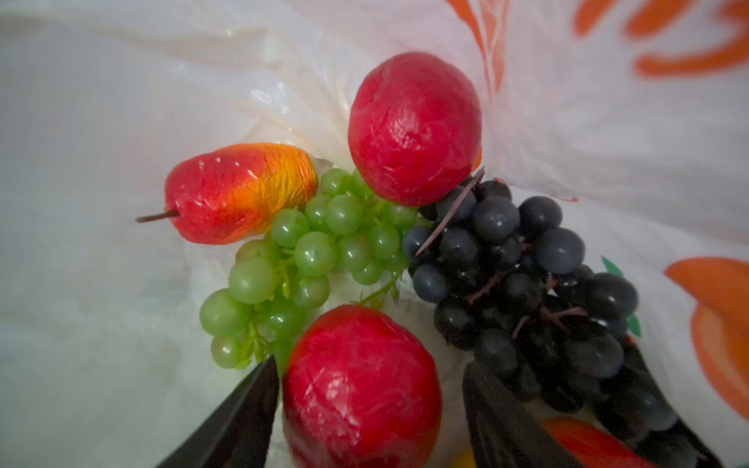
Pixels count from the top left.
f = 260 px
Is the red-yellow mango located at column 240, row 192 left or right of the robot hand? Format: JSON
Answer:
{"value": "left"}
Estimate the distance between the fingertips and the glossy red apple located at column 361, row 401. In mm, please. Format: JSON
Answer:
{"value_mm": 24}
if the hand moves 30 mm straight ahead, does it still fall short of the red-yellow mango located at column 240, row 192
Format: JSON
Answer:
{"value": true}
